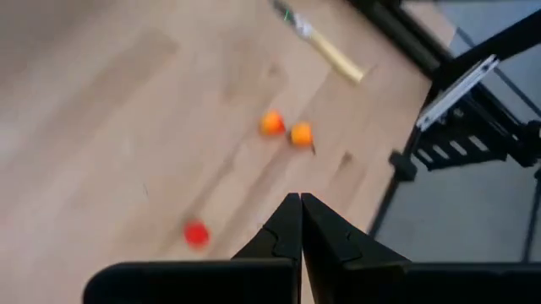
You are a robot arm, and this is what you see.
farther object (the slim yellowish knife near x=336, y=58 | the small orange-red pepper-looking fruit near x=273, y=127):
slim yellowish knife
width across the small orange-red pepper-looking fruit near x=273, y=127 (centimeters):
3.1
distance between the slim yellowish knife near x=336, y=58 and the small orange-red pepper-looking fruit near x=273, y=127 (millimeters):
180
